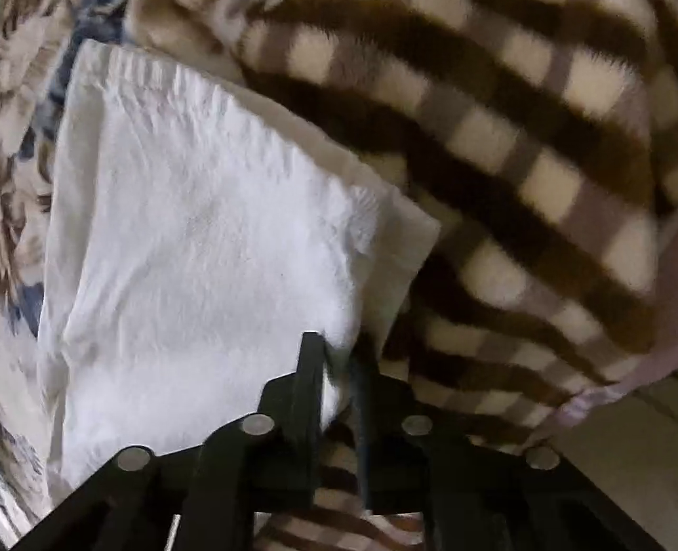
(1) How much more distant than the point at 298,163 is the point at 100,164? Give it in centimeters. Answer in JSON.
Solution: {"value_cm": 5.8}
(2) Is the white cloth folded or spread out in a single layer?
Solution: folded
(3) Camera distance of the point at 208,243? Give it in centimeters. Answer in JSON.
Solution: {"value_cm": 14.6}
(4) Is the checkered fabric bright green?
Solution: no, it's brown and cream
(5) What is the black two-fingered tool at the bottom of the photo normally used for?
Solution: gripping and picking things up
